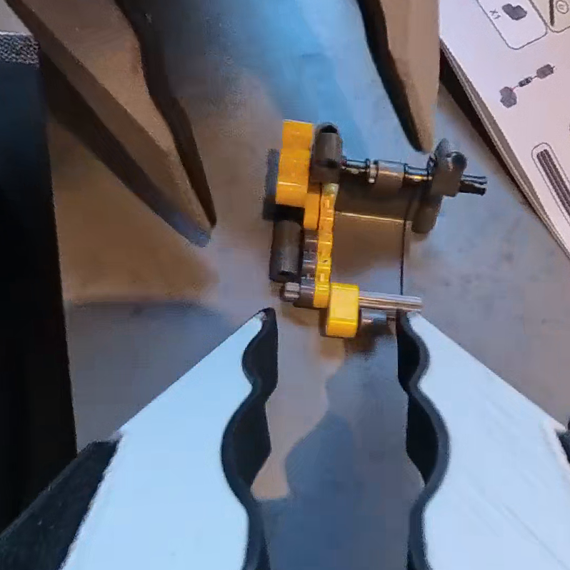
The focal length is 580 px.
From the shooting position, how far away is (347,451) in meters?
0.153

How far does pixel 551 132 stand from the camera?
0.197m

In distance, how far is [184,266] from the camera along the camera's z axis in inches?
6.66

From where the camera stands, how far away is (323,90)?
0.652ft

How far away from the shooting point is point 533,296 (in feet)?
0.588

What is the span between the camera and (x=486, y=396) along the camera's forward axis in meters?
0.099

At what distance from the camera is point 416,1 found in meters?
0.127

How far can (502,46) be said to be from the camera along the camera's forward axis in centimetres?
20.1
